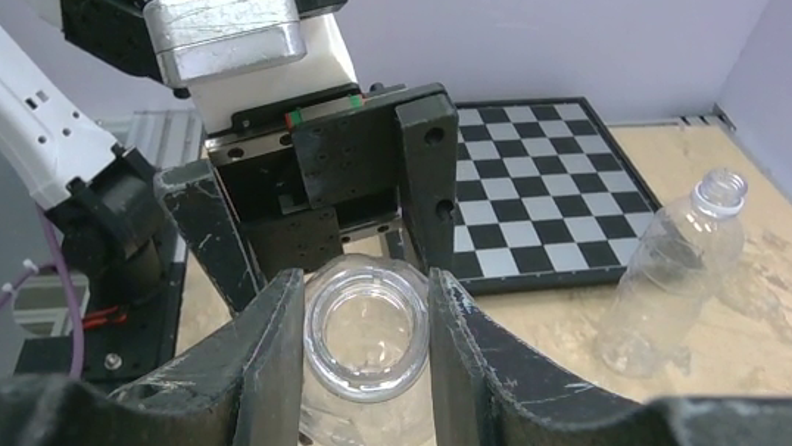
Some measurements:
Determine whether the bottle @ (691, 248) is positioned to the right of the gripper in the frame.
Yep

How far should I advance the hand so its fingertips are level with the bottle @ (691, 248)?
Roughly 160 mm

